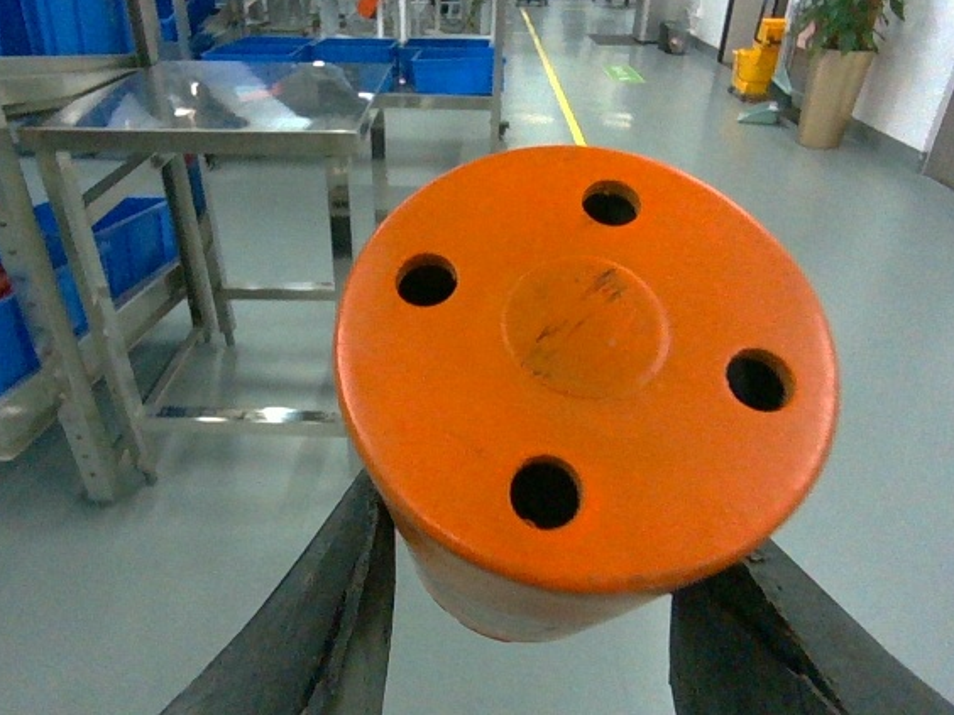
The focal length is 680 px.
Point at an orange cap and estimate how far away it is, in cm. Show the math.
Position in the image: (586, 384)
Opposite edges: (337, 371), (834, 371)
Span in pixels = 834 - 337 = 497 px
True span: about 4.7 cm
Depth = focal length * true span / span in pixels = 680 * 4.7 / 497 = 6.4 cm
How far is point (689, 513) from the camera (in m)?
0.061
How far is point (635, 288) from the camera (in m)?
0.065
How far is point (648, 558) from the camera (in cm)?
6.0
